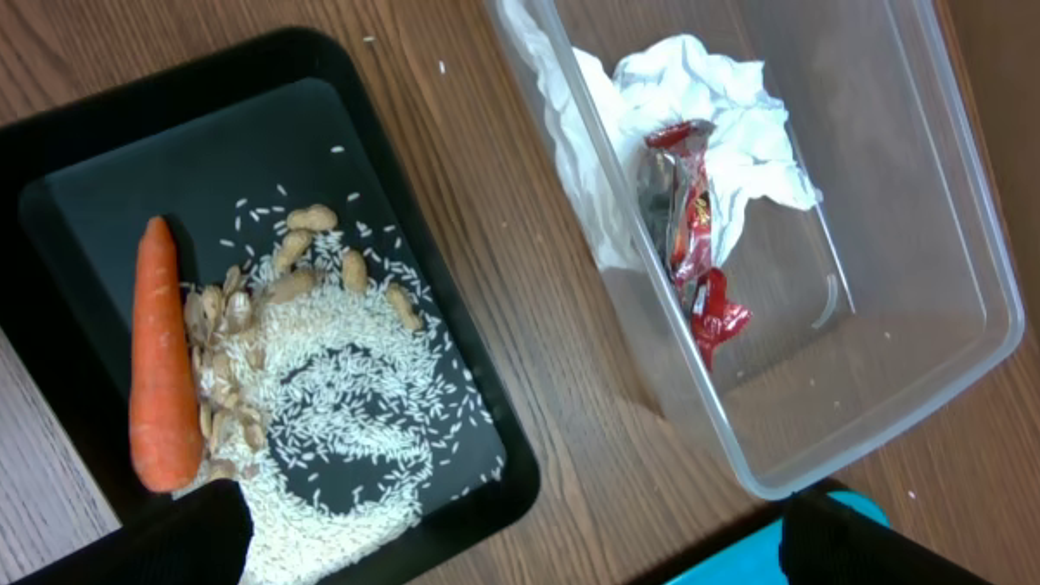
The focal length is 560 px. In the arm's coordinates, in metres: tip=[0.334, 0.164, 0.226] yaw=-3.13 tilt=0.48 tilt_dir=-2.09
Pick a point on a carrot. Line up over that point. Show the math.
Carrot: pixel (163, 414)
Spot straight below the gripper: (412, 354)
Error right in the image ≈ -0.119 m
Error up in the image ≈ -0.025 m
Image right, in the arm's axes = (cos(yaw), sin(yaw)) = (cos(-3.13), sin(-3.13)) = (-1.000, -0.012)
Image up, in the arm's axes = (-sin(yaw), cos(yaw)) = (0.012, -1.000)
Move = error right * image right + error up * image up = -0.119 * (-1.000, -0.012) + (-0.025) * (0.012, -1.000) = (0.119, 0.026) m
Target = tip + move = (0.334, 0.164) + (0.119, 0.026) = (0.453, 0.190) m
Length of the move = sqrt(0.119^2 + 0.026^2) = 0.122 m
Lined up before moving (within 0.02 m)? 0.122 >= 0.02, so no
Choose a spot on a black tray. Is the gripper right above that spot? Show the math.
Black tray: pixel (59, 305)
Spot straight below the gripper: (412, 354)
Error right in the image ≈ -0.172 m
Error up in the image ≈ 0.026 m
Image right, in the arm's axes = (cos(yaw), sin(yaw)) = (cos(-3.13), sin(-3.13)) = (-1.000, -0.012)
Image up, in the arm's axes = (-sin(yaw), cos(yaw)) = (0.012, -1.000)
Move = error right * image right + error up * image up = -0.172 * (-1.000, -0.012) + 0.026 * (0.012, -1.000) = (0.172, -0.024) m
Target = tip + move = (0.334, 0.164) + (0.172, -0.024) = (0.506, 0.140) m
Length of the move = sqrt(0.172^2 + (-0.024)^2) = 0.174 m
Lined up (within 0.02 m)? 0.174 >= 0.02, so no
